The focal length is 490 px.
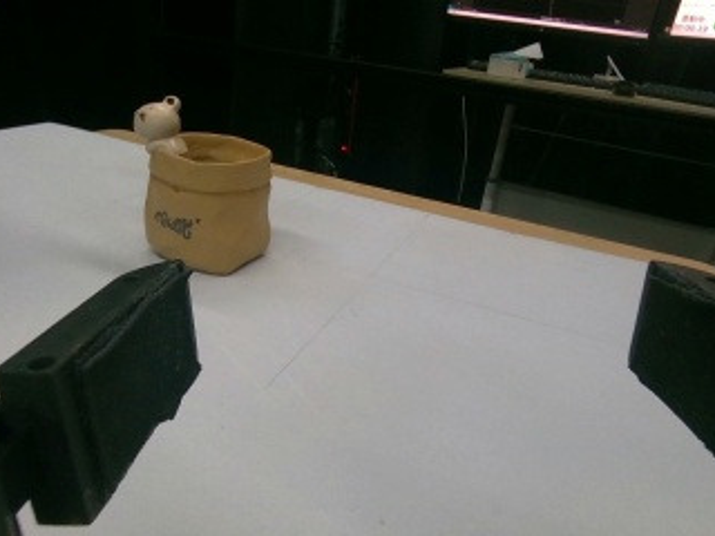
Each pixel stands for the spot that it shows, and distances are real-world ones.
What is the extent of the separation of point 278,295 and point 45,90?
1.378 meters

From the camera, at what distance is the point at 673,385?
0.081 metres

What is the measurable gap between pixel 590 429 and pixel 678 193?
1657 mm

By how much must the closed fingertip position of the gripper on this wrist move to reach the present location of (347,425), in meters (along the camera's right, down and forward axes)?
(-0.017, 0.064, 0.106)

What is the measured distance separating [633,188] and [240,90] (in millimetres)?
1326

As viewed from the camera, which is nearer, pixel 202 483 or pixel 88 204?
pixel 202 483

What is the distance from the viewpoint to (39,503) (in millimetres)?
65

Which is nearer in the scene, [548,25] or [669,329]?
[669,329]

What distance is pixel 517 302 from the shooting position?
331 mm

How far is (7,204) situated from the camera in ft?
1.300

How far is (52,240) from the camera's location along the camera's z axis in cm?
35.0

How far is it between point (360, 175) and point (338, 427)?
1905mm

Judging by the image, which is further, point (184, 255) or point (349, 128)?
point (349, 128)

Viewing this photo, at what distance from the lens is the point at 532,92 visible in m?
1.044

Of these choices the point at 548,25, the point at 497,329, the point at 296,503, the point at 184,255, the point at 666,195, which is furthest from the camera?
the point at 666,195

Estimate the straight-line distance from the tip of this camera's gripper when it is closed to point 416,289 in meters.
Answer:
0.226

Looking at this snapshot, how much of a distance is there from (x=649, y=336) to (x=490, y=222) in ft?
1.470

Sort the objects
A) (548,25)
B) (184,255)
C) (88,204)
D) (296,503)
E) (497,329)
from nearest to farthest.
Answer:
(296,503) < (497,329) < (184,255) < (88,204) < (548,25)

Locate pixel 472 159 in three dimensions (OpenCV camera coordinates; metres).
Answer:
(0.414, -0.389, 1.729)

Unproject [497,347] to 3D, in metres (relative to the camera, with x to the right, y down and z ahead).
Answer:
(0.082, 0.047, 0.282)

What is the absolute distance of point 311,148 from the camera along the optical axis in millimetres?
2010

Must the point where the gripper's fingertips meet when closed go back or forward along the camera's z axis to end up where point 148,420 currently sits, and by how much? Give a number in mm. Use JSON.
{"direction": "back", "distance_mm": 33}

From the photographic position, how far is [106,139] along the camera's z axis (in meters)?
0.592

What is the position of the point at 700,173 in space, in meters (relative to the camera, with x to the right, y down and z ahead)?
(1.096, -0.304, 1.507)

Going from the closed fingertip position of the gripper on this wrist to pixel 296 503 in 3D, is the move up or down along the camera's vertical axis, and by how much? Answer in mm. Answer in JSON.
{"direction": "down", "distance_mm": 81}

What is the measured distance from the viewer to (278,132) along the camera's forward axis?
1658mm

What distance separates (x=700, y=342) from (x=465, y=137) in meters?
1.719
